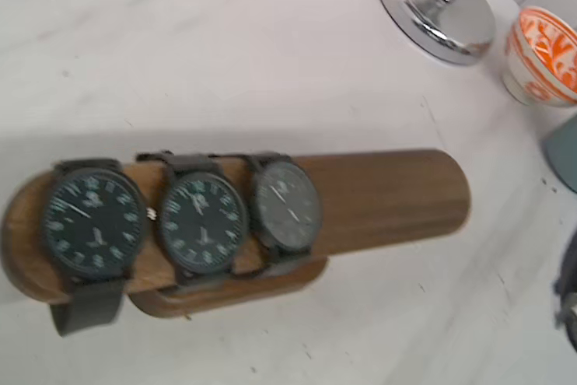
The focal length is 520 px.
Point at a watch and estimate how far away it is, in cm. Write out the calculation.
Location: (92, 229)
Endpoints: (93, 159), (93, 325)
Span in the image = 325 - 159 = 166 px
True span ≈ 5.9 cm
Depth = focal length · true span / span in the image = 520 · 5.9 / 166 = 18.5 cm
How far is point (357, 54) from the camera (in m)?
0.468
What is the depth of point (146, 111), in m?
0.335
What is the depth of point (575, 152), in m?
0.493
